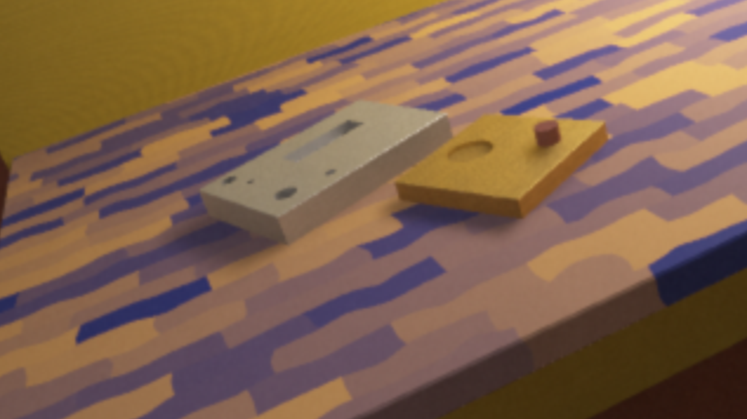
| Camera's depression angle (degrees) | 26 degrees |
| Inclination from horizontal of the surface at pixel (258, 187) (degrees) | 0 degrees |
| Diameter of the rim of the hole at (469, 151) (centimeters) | 4.5 cm |
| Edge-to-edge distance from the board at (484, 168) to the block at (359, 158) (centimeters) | 2.8 cm |
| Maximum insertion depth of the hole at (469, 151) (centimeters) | 0.5 cm |
